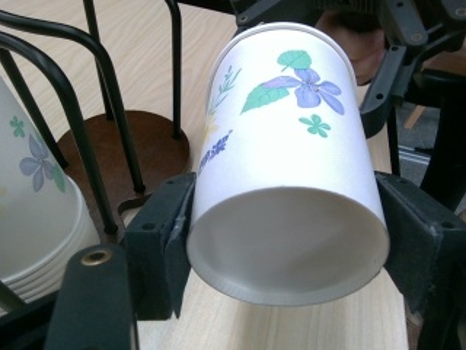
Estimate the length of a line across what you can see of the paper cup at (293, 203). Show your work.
Actual size ≈ 8.9 cm
Opposite edges: (279, 304), (317, 31)
Size in the image = sqrt((317 - 279)^2 + (304 - 31)^2) = 276 px
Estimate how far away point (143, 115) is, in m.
0.291
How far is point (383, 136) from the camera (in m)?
0.335
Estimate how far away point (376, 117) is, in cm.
13.7
